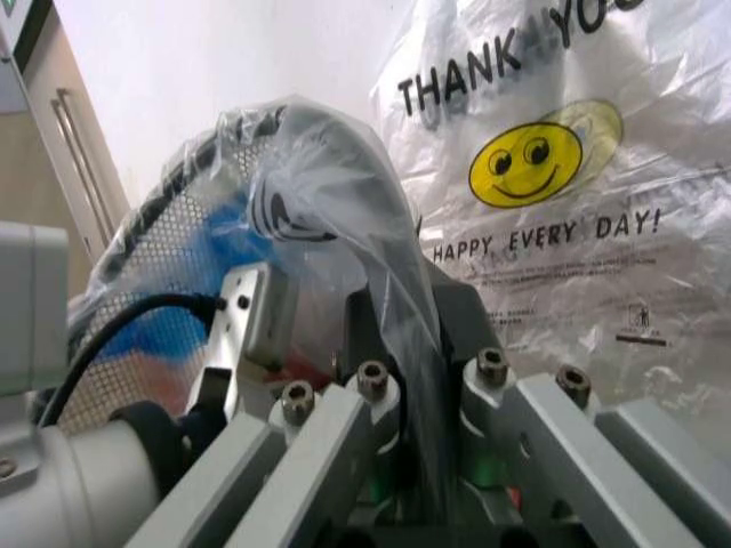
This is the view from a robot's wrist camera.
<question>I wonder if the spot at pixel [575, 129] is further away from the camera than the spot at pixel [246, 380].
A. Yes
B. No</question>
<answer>A</answer>
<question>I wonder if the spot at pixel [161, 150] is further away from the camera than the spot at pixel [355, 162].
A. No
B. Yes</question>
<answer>B</answer>
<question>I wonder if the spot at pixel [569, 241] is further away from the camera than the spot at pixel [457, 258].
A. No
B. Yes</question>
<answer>A</answer>
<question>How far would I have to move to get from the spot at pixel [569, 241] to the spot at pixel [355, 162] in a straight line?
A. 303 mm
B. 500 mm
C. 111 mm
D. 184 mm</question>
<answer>A</answer>
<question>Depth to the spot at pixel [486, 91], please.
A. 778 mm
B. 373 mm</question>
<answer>B</answer>
